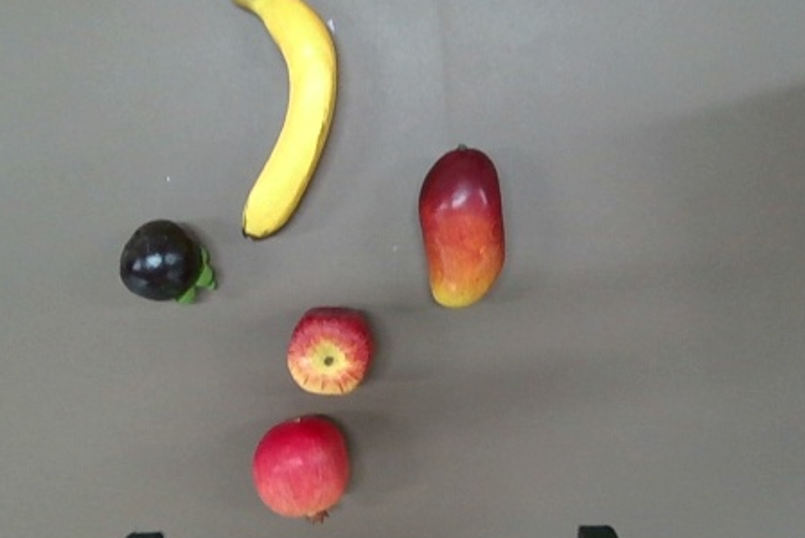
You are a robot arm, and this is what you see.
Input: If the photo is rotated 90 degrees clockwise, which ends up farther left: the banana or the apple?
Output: the apple
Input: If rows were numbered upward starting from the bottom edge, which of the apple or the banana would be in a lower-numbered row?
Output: the apple
